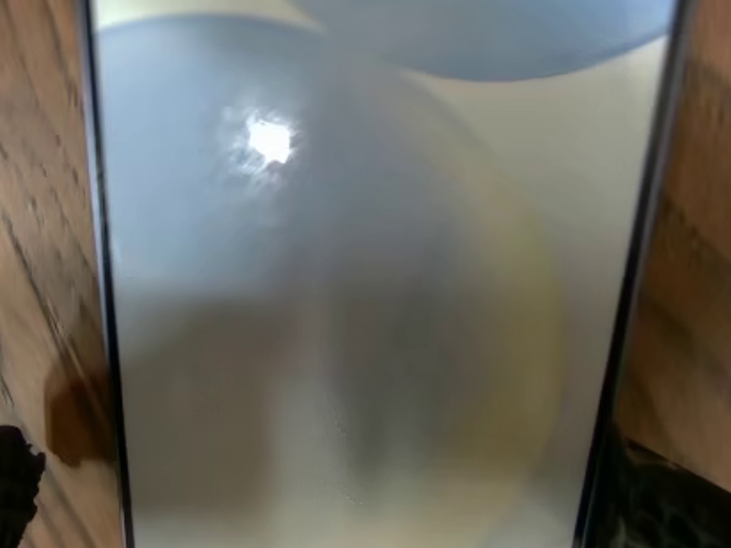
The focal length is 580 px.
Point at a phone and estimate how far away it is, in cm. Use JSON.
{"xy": [380, 101], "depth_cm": 8.1}
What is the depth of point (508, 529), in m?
0.099
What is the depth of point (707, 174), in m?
0.082
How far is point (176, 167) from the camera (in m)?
0.086
